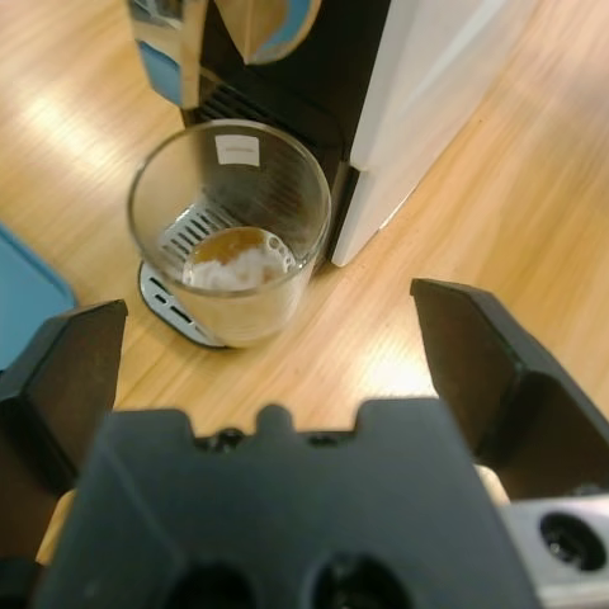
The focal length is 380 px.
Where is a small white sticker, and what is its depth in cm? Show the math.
Position in the image: (237, 151)
Opposite edges: (217, 150), (259, 150)
Size in pixels = 259 - 217 = 42 px
True size ≈ 1.8 cm
Depth = focal length * true size / size in pixels = 380 * 1.8 / 42 = 16.3 cm
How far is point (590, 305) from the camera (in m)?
0.237
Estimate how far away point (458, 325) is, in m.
0.094
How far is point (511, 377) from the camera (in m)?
0.073
